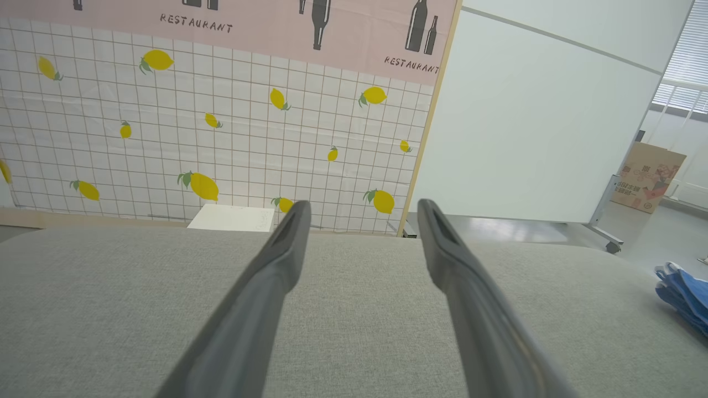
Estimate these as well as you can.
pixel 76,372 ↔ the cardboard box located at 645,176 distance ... 2.915 meters.
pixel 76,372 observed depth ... 0.186 meters.
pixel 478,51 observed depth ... 0.958 meters.
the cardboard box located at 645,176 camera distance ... 1.881 meters.
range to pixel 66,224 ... 0.815 meters.
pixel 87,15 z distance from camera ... 0.619 meters.
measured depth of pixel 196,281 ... 0.289 meters.
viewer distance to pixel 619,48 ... 1.035 meters.
